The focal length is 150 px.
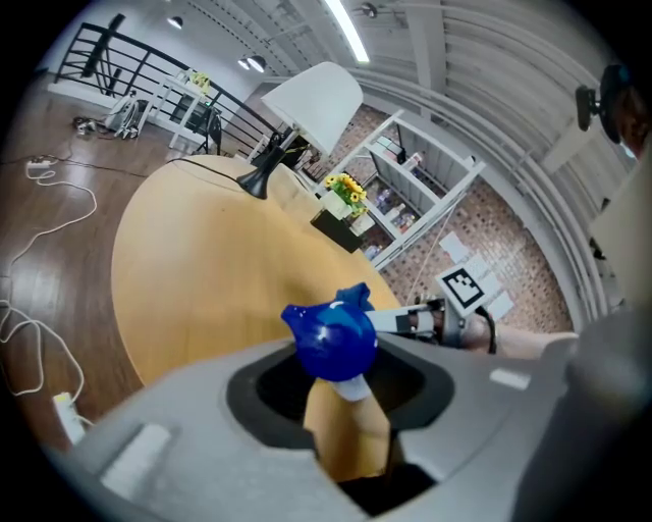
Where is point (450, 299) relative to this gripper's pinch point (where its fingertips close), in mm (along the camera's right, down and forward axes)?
(141, -2, 53)

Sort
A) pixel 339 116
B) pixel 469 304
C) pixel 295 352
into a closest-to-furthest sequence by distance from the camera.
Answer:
pixel 295 352
pixel 469 304
pixel 339 116

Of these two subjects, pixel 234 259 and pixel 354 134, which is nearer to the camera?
pixel 234 259

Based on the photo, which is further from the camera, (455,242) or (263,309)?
(455,242)

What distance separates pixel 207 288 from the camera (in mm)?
135

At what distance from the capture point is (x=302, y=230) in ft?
1.462

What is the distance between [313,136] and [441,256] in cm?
171.8

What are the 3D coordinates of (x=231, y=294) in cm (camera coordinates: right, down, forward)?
(-11.5, 4.1, 15.5)

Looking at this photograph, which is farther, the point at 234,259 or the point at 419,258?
the point at 419,258

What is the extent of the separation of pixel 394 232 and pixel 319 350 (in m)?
1.179

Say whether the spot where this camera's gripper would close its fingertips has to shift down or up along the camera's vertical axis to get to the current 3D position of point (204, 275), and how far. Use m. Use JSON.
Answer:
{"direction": "up", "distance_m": 0.034}

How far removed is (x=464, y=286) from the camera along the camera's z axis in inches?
6.70

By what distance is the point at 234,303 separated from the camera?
0.496 feet

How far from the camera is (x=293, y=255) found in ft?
1.039

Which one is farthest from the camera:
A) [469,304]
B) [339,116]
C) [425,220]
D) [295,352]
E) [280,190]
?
[425,220]

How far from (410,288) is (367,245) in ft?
2.264

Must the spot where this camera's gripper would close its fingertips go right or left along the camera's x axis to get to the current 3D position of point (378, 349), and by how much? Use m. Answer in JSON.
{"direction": "right", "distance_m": 0.019}

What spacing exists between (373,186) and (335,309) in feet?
6.700

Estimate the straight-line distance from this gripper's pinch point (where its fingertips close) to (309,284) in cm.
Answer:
18.1

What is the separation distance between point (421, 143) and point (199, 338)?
73.07 inches

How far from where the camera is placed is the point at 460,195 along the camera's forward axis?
4.299 feet

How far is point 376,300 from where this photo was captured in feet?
1.704

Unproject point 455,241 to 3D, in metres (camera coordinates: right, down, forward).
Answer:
(1.330, -0.188, 1.397)

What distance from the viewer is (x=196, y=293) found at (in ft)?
0.401

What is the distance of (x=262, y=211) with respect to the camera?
33.8 cm

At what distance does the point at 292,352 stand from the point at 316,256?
1.076 ft

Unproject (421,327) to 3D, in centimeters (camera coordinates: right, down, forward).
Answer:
(11.0, 8.6, 16.7)
